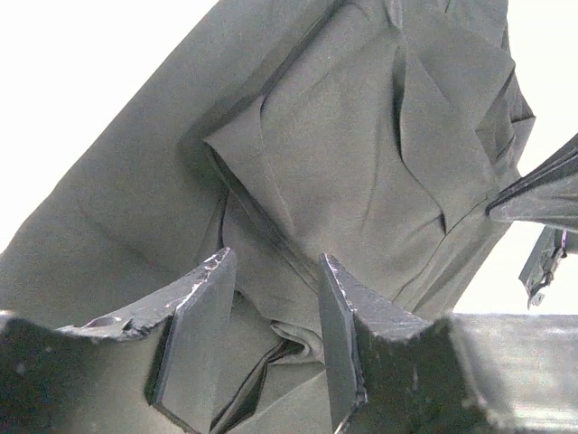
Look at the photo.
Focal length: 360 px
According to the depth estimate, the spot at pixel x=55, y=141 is 5.5 inches from the camera.
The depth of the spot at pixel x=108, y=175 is 5.8 inches.
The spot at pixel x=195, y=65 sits 6.3 inches from the camera.
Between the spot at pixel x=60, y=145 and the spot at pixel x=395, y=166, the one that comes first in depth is the spot at pixel x=60, y=145.
